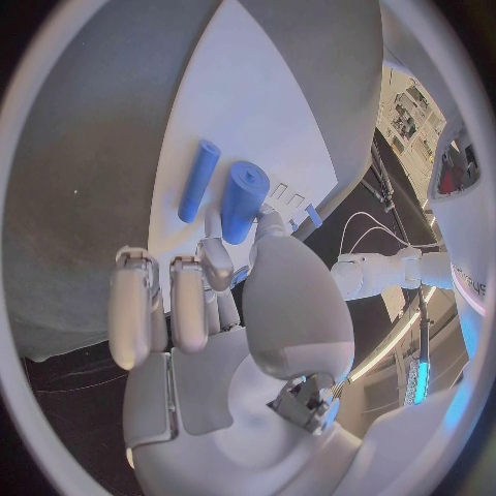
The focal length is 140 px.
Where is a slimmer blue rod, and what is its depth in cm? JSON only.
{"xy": [198, 181], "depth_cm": 8.2}
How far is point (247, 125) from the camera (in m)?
0.083
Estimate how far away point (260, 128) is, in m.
0.090
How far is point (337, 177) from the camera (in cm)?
26.7
